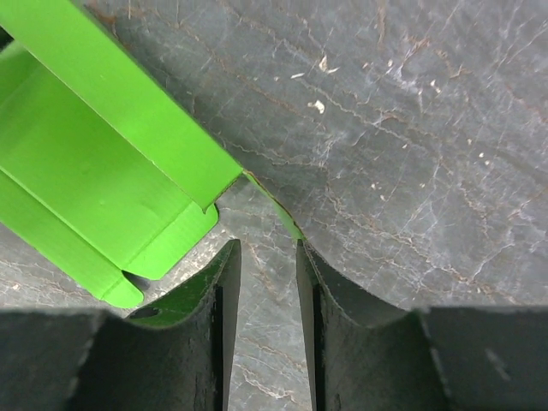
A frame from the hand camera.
Does the lime-green thin card paper box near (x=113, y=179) lie closer than 7 cm to the tips of the claw?
No.

